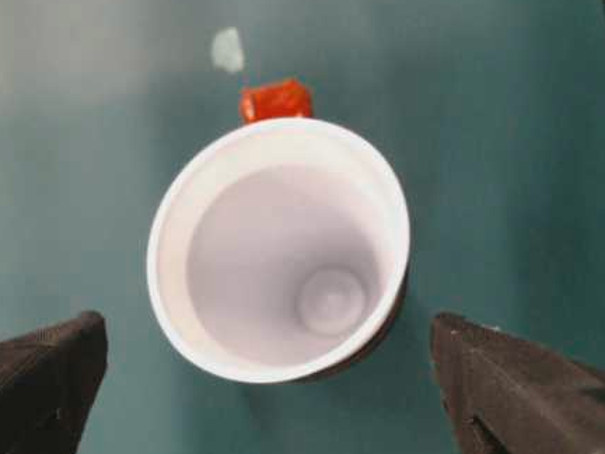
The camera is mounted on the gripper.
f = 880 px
The breadth of the cup is about 7.5 cm.
The depth at the cup is 30.3 cm.
